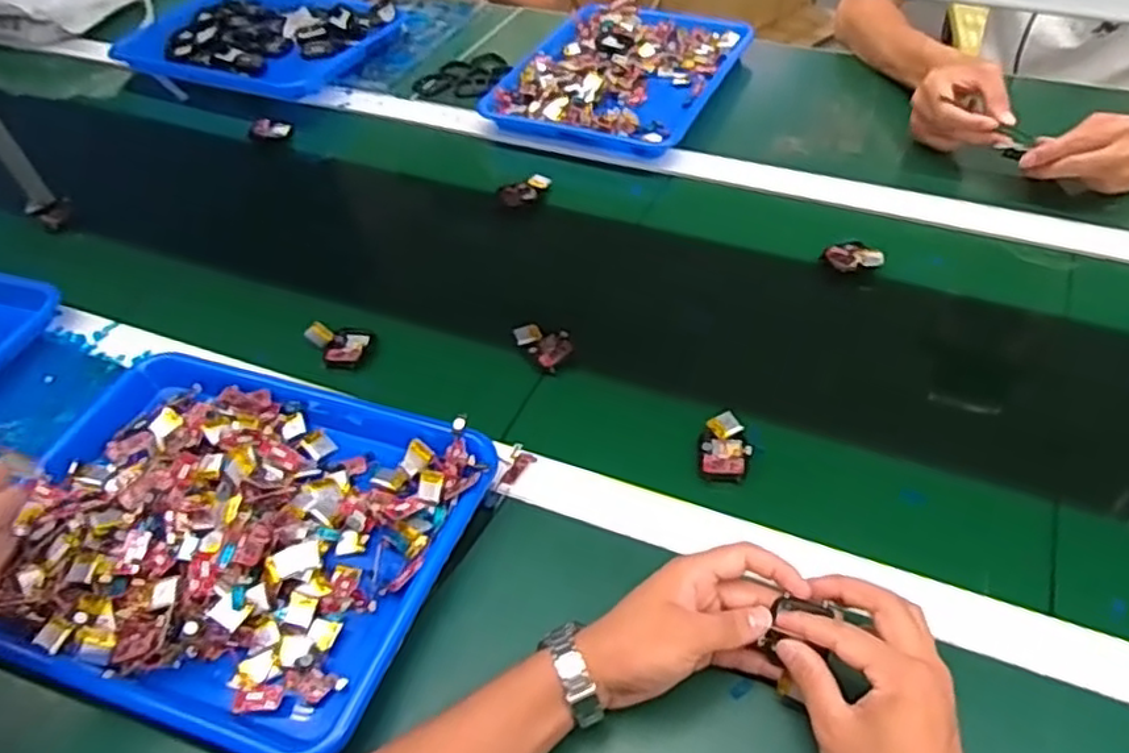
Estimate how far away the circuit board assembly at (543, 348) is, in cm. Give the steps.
Edges: (516, 346), (573, 346)
Physical size ≈ 5.0 cm
Apparent size = 573 − 516 = 57 px
Focal length ≈ 780 px
Depth = focal length × physical size / apparent size = 780 × 5.0 / 57 = 68.4 cm
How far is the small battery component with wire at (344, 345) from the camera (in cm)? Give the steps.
Edges: (303, 333), (373, 346)
Physical size ≈ 6.3 cm
Apparent size = √((373 − 303)² + (346 − 333)²) = 71 px
Depth = focal length × physical size / apparent size = 780 × 6.3 / 71 = 69.2 cm
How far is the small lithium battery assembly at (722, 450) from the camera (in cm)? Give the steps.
Edges: (728, 409), (728, 482)
Physical size ≈ 5.6 cm
Apparent size = 482 − 409 = 73 px
Depth = focal length × physical size / apparent size = 780 × 5.6 / 73 = 59.8 cm
